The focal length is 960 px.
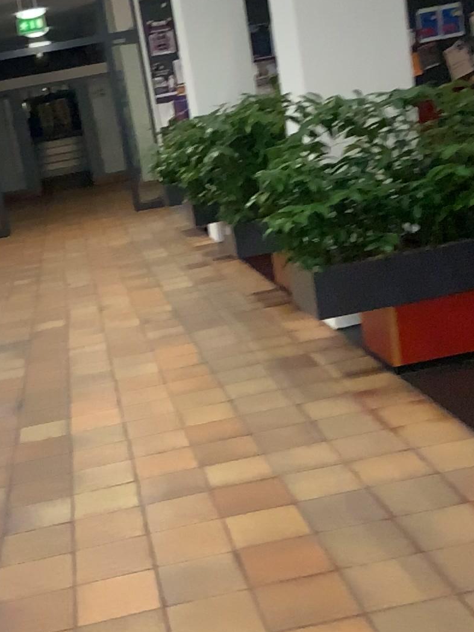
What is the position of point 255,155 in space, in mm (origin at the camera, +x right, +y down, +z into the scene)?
(87, -774, 4710)

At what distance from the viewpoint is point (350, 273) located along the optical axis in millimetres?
4262

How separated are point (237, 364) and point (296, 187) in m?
0.99

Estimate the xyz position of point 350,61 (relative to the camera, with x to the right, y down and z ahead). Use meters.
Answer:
(0.54, -1.22, 4.72)

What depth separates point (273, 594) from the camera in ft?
8.70

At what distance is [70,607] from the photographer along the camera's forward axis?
2.74 m

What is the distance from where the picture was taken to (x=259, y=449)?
373 centimetres

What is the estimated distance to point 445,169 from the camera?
4.20m

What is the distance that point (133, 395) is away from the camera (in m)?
4.65

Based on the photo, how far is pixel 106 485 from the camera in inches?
143

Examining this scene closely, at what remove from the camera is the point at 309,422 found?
155 inches

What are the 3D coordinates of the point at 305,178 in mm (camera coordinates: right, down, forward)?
(298, -606, 4308)

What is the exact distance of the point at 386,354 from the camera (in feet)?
14.4
